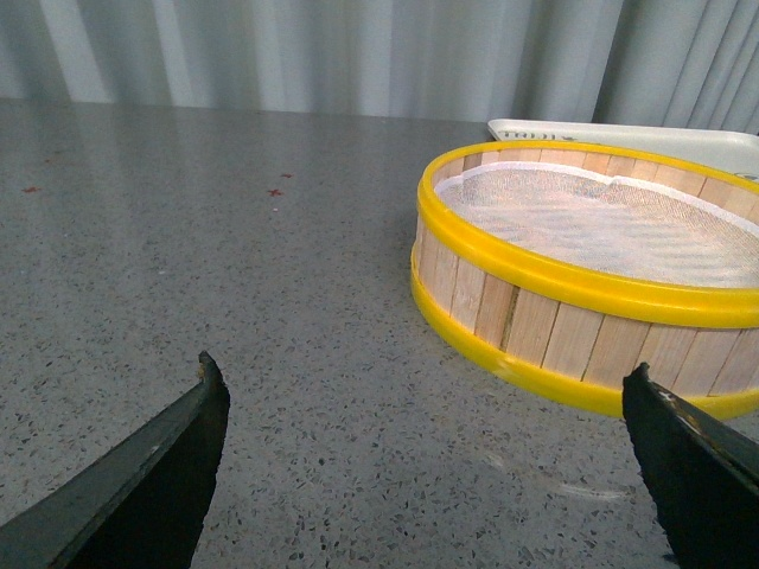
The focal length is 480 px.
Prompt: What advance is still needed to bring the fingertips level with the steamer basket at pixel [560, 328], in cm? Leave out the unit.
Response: 8.9

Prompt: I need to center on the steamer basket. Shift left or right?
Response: right

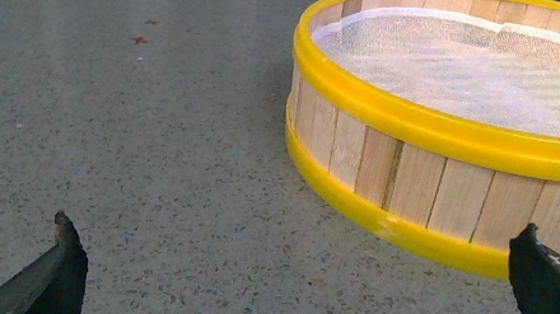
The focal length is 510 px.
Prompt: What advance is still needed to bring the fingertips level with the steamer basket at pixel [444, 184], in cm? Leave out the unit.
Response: 9.0

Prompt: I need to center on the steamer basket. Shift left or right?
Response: right

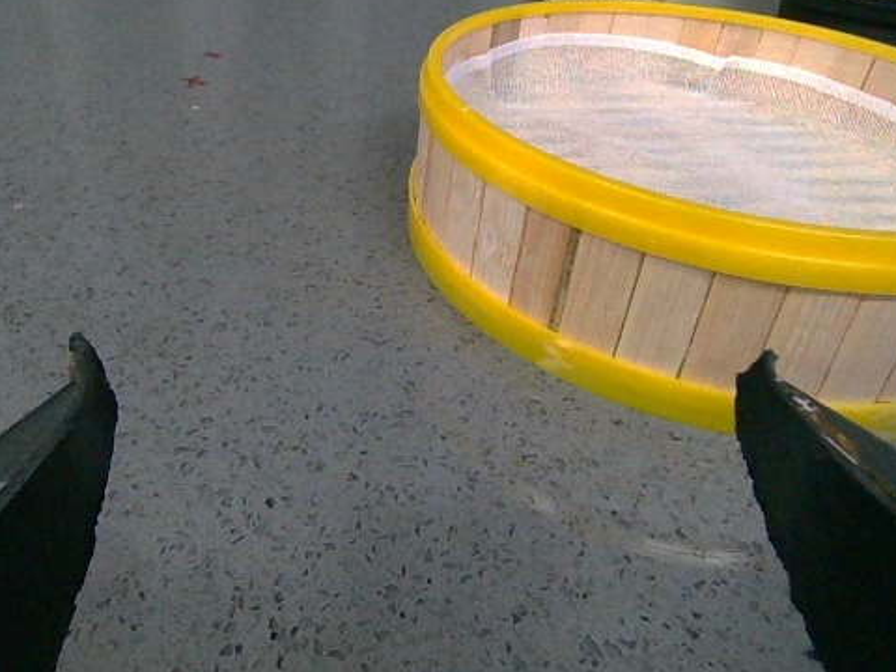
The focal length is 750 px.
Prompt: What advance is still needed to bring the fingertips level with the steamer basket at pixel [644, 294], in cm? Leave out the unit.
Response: 9.0

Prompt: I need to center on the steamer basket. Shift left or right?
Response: right

